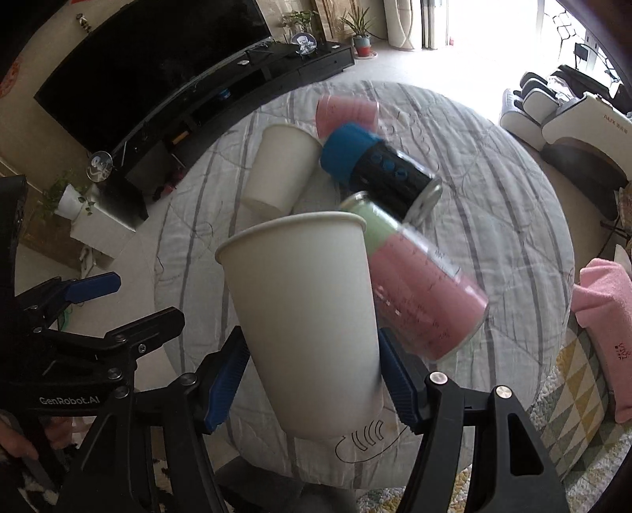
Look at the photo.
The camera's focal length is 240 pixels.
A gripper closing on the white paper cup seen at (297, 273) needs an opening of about 5.3 cm.
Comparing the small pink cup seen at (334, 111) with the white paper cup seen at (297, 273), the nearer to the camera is the white paper cup.
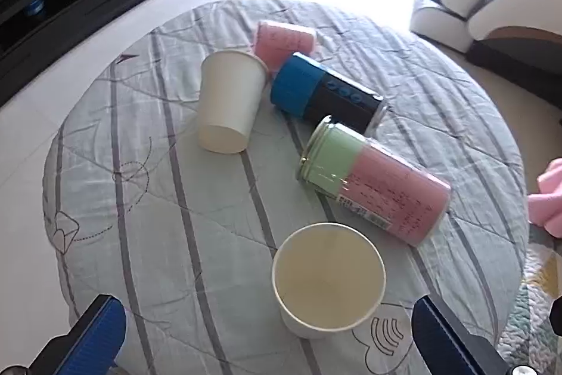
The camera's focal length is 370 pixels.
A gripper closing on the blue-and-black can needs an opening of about 5.7 cm.
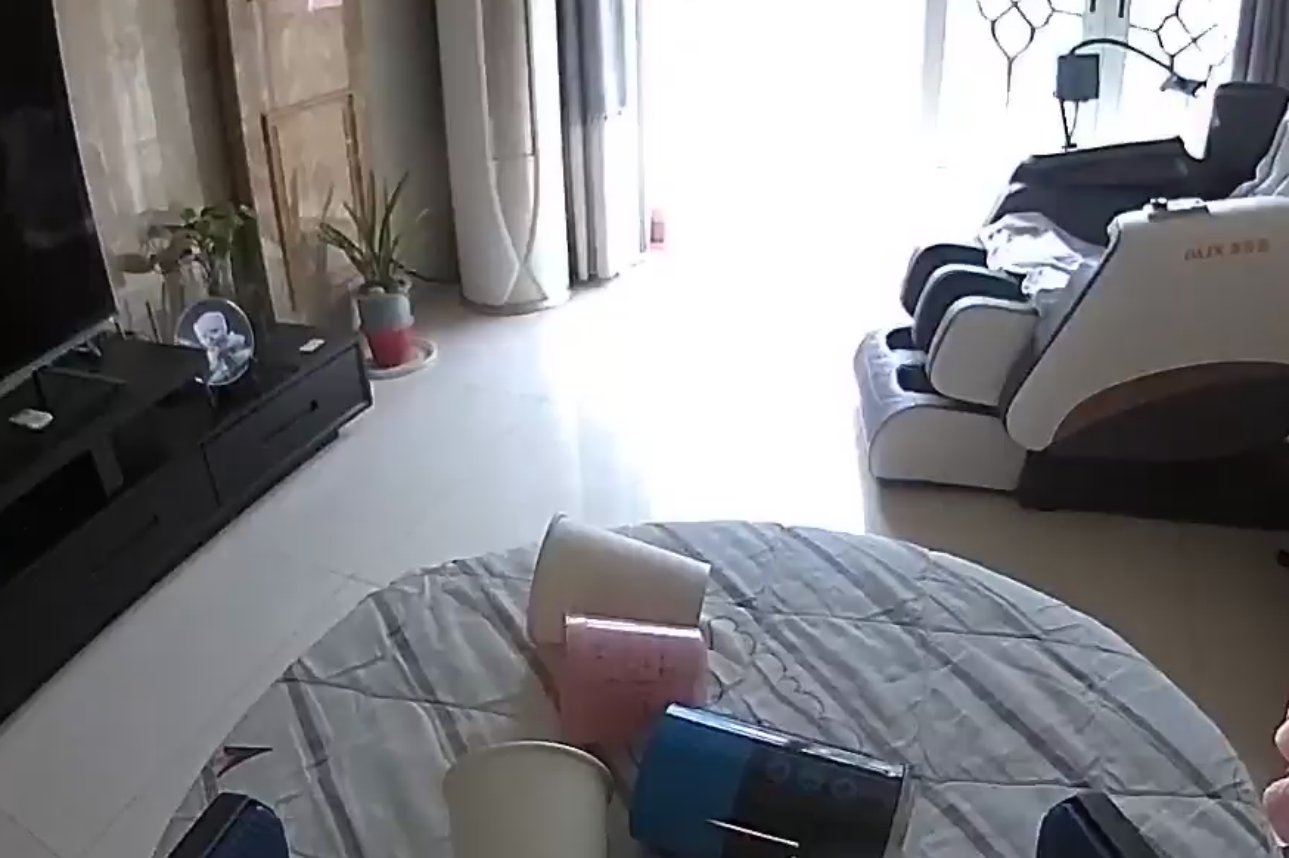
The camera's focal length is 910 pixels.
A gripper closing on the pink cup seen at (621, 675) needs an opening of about 7.0 cm.
